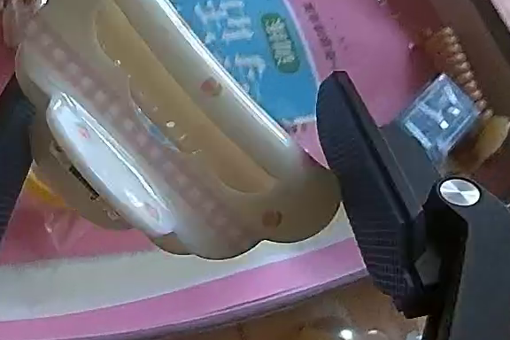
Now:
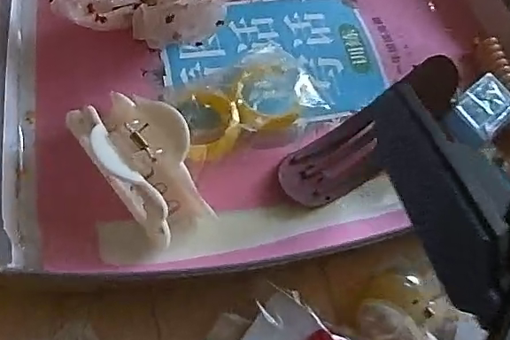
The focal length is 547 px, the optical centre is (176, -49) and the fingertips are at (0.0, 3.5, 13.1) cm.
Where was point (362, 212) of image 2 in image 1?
[288, 252]
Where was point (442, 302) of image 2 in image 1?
out of view
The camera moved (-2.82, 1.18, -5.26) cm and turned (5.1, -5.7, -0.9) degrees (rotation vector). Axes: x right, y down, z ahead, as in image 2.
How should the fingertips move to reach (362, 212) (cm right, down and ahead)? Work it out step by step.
Same point in image 1: (288, 252)
Lens distortion: noticeable, but triangulation still works here
Without the rotation = (288, 252) rotated by (-5.1, 5.7, 0.9) degrees = (349, 331)
Shift in y = 331 - 212 = 119 px
Pixels from centre = 331 - (-49) = 380 px
Depth = (focal length * move down - pixels from centre * move ahead) / shift = (547 * 1.18 - 380 * (-5.26)) / 119 = (645.46 - (-1998.8)) / 119 = 2644.26 / 119 = 22.2 cm
Right of the camera ≈ 8.6 cm
Down from the camera ≈ 12.1 cm
From the fingertips = (right, down, depth) - fingertips = (8.6, 12.1, 22.2) - (0.0, 3.5, 13.1) = (8.6, 8.6, 9.1) cm
Would closing now pinch that exact spot? no
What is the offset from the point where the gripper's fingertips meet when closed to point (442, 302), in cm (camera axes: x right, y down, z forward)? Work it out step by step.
Same point in image 1: out of view, so can't triangulate
Estimated depth ≈ 17.7 cm
Right of the camera ≈ 11.4 cm
Down from the camera ≈ 15.0 cm
From the fingertips = (right, down, depth) - fingertips = (11.4, 15.0, 17.7) - (0.0, 3.5, 13.1) = (11.4, 11.5, 4.6) cm
Would closing now pinch that exact spot? no
